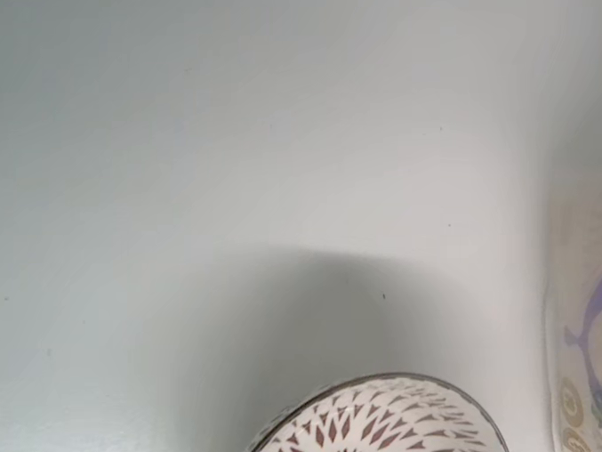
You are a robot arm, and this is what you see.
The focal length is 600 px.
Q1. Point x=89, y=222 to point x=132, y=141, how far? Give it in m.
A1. 0.030 m

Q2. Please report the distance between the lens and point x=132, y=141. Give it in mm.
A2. 236 mm

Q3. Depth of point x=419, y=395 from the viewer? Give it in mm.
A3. 221 mm

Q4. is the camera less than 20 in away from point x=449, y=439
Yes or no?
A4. yes

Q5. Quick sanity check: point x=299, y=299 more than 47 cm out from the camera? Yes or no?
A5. no

